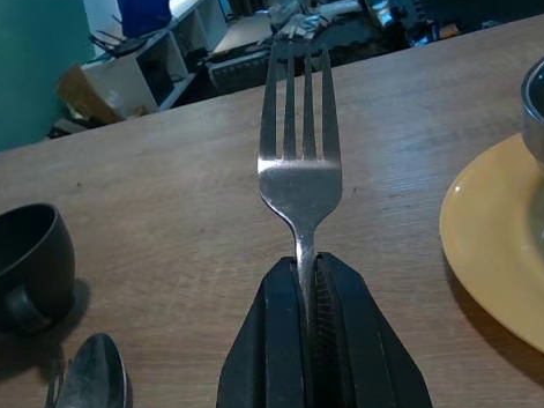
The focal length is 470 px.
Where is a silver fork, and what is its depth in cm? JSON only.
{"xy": [300, 184], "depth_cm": 12.7}
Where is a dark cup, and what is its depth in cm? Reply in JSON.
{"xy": [2, 279], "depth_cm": 26.1}
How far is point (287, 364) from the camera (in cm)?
7.2
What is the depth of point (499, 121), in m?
0.337
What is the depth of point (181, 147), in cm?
49.4
